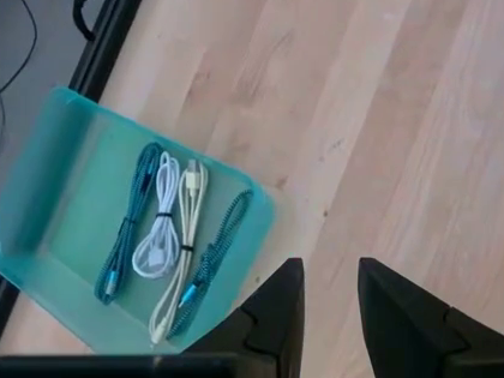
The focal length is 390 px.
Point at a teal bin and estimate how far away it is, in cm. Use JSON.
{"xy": [53, 223], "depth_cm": 44.1}
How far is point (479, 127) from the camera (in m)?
0.312
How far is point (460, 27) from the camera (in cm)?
32.9
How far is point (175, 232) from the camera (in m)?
0.381
